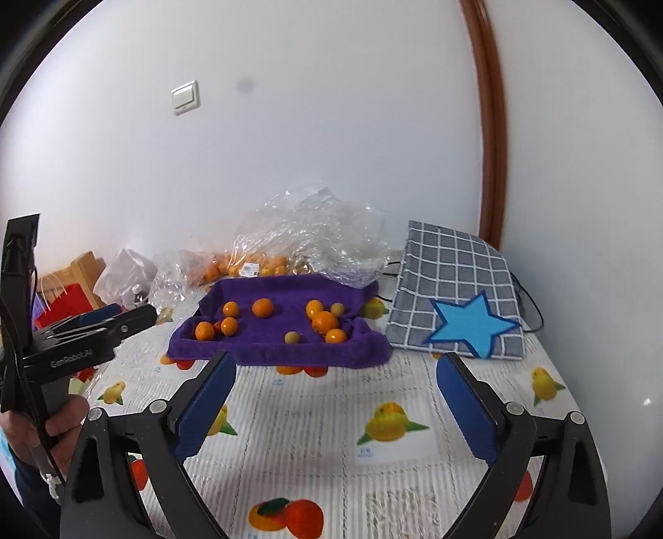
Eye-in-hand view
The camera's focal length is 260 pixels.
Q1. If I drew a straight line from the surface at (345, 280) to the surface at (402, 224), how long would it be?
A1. 27.9 centimetres

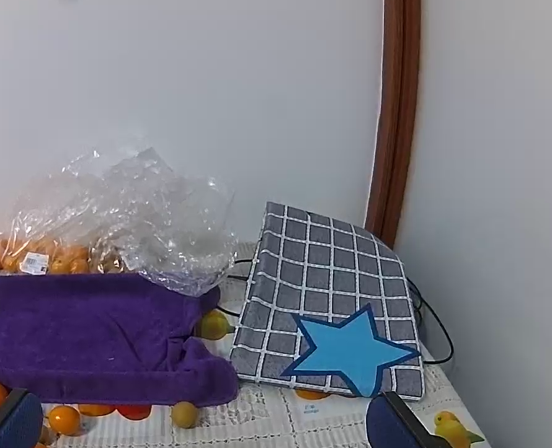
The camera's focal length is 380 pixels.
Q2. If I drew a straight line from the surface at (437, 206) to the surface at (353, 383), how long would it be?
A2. 37.3 centimetres

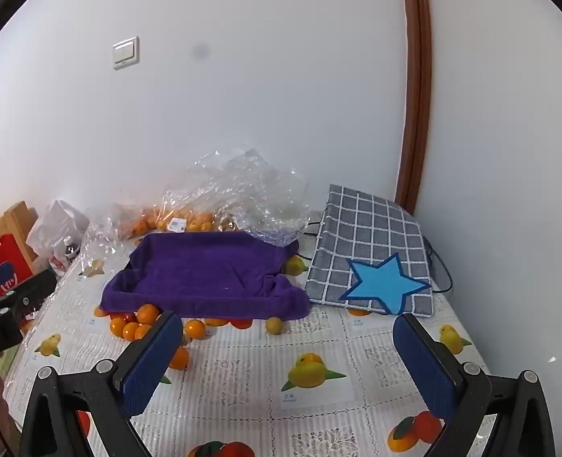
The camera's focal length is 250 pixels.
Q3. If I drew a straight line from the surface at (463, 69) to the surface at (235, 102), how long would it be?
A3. 57.9 centimetres

